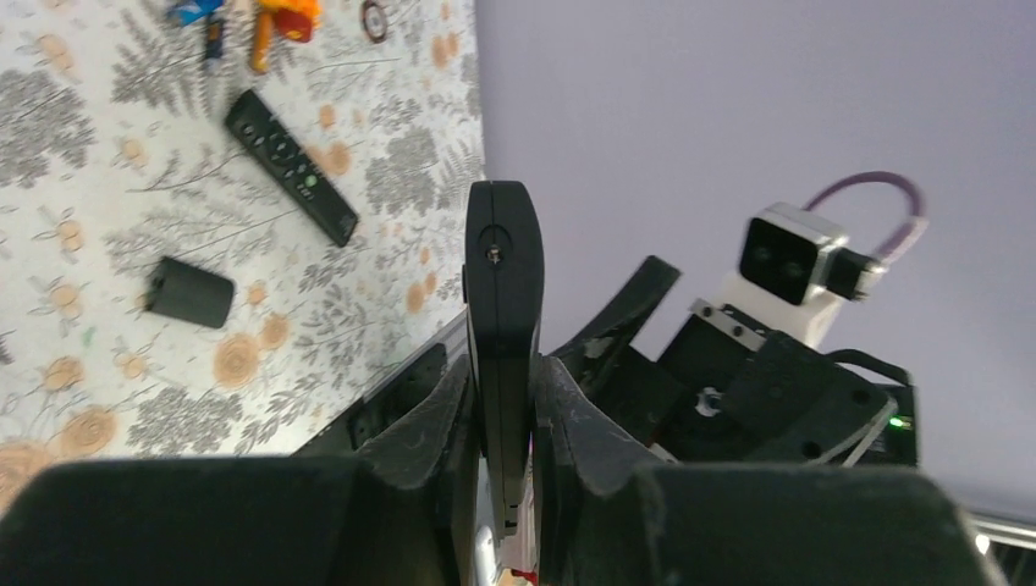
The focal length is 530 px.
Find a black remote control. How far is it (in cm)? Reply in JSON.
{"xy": [253, 125], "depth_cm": 38.4}
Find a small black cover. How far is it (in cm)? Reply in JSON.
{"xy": [192, 293], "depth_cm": 35.6}
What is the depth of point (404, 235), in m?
0.610
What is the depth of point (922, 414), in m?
0.729
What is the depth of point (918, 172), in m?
0.630
